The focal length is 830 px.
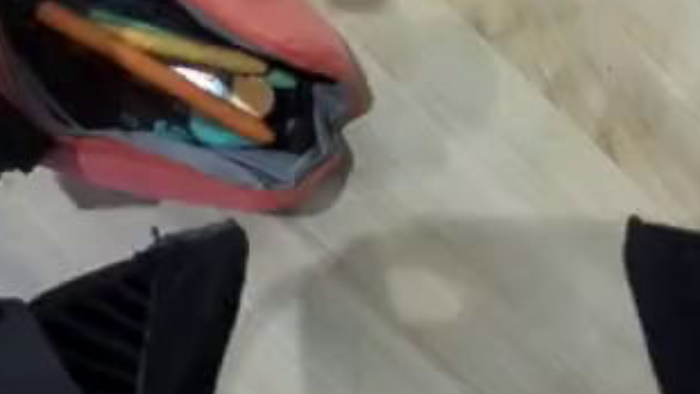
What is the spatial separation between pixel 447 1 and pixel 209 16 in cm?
12.6

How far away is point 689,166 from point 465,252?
12.2cm

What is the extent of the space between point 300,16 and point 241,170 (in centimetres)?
7.2

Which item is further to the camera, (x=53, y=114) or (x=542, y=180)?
(x=542, y=180)

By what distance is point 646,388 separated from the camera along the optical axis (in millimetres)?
407

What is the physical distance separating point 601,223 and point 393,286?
0.109 m

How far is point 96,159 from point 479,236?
18.2 centimetres

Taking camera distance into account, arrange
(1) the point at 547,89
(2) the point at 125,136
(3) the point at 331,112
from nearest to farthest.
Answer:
(2) the point at 125,136
(3) the point at 331,112
(1) the point at 547,89

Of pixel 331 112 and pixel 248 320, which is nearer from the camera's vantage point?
pixel 331 112

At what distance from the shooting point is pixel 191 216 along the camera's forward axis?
0.417m

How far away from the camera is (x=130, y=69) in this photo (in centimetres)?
37.8

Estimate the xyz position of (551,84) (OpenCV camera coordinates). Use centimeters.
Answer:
(10.1, -5.7, 40.9)

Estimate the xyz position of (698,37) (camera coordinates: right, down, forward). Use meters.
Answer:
(0.177, -0.081, 0.405)

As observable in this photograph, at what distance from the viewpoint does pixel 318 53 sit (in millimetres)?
354

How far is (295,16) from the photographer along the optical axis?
354 millimetres

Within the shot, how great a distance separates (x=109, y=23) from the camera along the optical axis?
37.5cm

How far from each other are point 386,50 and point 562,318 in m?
0.161

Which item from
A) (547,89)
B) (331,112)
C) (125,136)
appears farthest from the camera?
(547,89)

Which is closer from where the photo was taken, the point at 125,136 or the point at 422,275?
the point at 125,136

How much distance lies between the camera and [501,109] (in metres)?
0.410

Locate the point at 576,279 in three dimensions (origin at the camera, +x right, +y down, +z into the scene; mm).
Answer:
(114, 42, 408)

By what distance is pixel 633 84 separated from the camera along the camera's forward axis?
1.334ft

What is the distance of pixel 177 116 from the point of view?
382 millimetres
